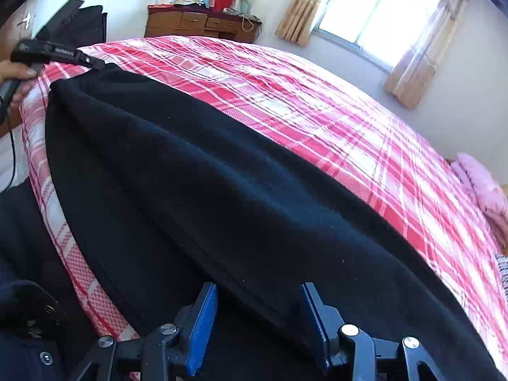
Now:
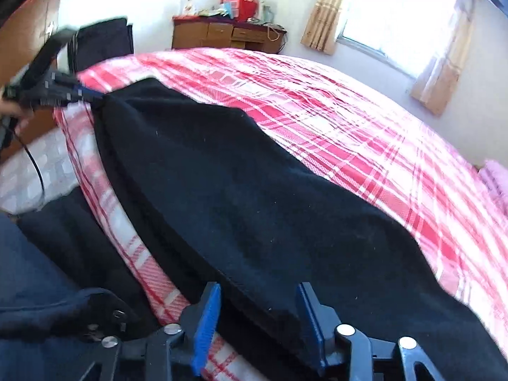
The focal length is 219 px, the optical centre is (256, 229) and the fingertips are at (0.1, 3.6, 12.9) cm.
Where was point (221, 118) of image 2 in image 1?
[173, 100]
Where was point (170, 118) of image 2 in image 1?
[121, 101]
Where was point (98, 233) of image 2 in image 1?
[37, 222]
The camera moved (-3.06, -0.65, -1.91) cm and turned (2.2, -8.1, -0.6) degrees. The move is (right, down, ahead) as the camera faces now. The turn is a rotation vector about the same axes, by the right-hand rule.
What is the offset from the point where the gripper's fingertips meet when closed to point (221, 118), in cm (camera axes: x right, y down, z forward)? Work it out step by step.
Same point in image 1: (173, 100)
Lens distortion: too large to triangulate
Depth by eye: about 22.7 cm
Right of the camera: about -4.0 cm
Down from the camera: about -12.9 cm
Offset = (right, down, depth) - fingertips = (-4.0, -12.9, 22.7) - (0.1, 3.6, 12.9) = (-4.1, -16.5, 9.8) cm
Between the fingers? no
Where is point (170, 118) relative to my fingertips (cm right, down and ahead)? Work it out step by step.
Same point in image 1: (121, 101)
Lens distortion: too large to triangulate
Depth by eye: about 23.0 cm
Right of the camera: about -10.5 cm
Down from the camera: about -13.8 cm
Offset = (right, down, depth) - fingertips = (-10.5, -13.8, 23.0) - (0.1, 3.6, 12.9) = (-10.6, -17.4, 10.1) cm
Between the fingers? no
